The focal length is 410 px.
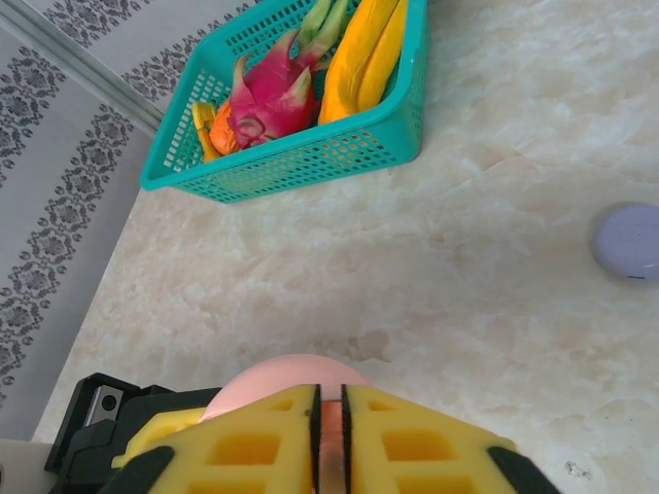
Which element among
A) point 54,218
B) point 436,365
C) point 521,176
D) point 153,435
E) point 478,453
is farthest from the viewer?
point 54,218

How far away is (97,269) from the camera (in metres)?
0.710

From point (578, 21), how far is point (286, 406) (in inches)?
17.48

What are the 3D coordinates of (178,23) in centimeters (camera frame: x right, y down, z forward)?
(-22.6, -34.1, 60.0)

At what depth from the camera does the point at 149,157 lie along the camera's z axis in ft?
1.638

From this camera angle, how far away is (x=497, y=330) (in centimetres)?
29.3

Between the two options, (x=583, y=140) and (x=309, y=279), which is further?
(x=309, y=279)

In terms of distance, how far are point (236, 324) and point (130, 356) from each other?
0.187m

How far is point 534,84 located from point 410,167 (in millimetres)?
131

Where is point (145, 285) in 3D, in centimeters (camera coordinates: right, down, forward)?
(-26.4, 4.9, 57.9)

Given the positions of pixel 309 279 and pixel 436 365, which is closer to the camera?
pixel 436 365

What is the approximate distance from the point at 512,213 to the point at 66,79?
0.746 m

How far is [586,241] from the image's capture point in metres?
0.285

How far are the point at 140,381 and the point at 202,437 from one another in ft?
1.610

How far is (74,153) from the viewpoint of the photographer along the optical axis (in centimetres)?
69.2

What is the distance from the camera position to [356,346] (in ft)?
1.150

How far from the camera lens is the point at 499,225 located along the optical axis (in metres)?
0.326

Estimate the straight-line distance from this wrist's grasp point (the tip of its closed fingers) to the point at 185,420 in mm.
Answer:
59

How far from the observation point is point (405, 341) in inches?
12.91

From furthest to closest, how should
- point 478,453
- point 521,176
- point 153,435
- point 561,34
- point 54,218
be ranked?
point 54,218, point 561,34, point 521,176, point 153,435, point 478,453

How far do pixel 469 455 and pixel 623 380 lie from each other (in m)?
0.243

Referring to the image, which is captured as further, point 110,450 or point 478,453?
point 110,450

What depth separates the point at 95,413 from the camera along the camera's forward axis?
0.501ft

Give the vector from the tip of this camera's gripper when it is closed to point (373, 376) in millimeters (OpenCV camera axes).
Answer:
(35, 66, 237)

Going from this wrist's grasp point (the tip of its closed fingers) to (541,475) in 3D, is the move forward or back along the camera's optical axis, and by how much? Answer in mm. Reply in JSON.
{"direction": "back", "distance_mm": 37}

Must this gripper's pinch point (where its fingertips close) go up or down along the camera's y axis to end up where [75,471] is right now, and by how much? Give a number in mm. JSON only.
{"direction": "down", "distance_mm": 38}

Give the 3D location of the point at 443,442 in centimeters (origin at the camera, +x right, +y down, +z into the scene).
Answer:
(1.9, 3.2, 6.8)
